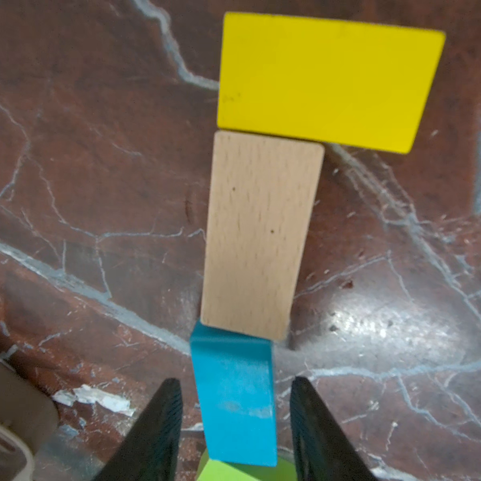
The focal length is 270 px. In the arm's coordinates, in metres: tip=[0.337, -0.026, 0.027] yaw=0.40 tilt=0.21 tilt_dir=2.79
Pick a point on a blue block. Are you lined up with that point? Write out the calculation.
Blue block: pixel (233, 396)
Spot straight below the gripper: (237, 385)
Error right in the image ≈ -0.001 m
Error up in the image ≈ -0.005 m
Image right, in the arm's axes = (cos(yaw), sin(yaw)) = (cos(0.40), sin(0.40)) = (0.921, 0.389)
Image up, in the arm's axes = (-sin(yaw), cos(yaw)) = (-0.389, 0.921)
Move = error right × image right + error up × image up = -0.001 × (0.921, 0.389) + (-0.005) × (-0.389, 0.921) = (0.001, -0.005) m
Goal = tip + move = (0.337, -0.026) + (0.001, -0.005) = (0.338, -0.031) m
Length of the move = √(0.001² + (-0.005)²) = 0.005 m
Lined up (within 0.02 m)? 0.005 < 0.02, so yes
